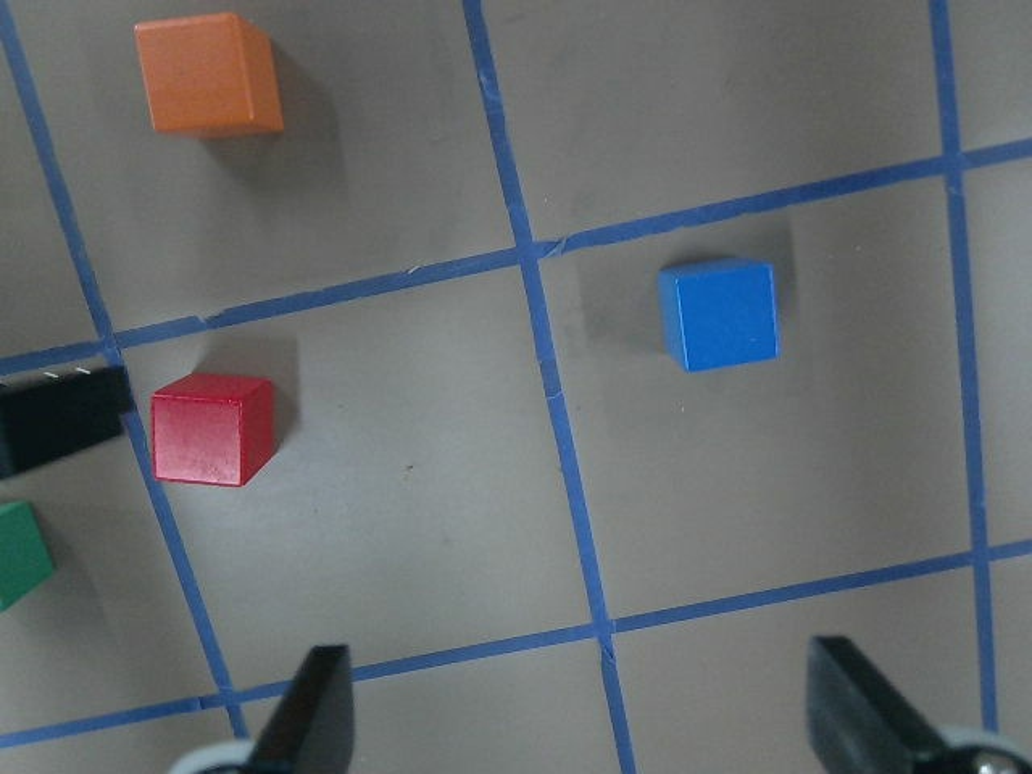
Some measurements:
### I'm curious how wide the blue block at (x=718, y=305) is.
2.2 in.

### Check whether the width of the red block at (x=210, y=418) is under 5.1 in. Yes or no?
Yes.

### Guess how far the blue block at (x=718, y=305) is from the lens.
14.5 in.

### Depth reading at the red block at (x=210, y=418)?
15.1 in.

